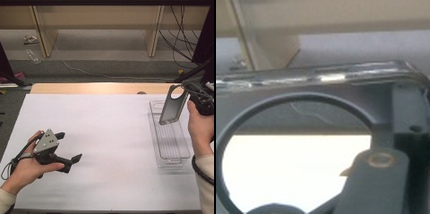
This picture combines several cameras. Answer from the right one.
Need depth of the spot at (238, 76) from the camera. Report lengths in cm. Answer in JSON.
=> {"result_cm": 13.4}
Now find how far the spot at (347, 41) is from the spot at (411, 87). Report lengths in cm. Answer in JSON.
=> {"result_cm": 229.3}
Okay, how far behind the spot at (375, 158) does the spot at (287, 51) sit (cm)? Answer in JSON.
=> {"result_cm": 211.6}
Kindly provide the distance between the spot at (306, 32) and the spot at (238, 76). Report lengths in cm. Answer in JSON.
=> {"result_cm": 163.3}
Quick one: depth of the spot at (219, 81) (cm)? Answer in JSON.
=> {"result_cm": 13.3}
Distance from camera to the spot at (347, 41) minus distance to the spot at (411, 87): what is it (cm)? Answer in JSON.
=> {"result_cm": 224.6}
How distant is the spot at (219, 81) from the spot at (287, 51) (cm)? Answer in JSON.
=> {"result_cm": 209.0}
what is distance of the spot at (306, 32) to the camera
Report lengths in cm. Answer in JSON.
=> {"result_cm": 172.7}
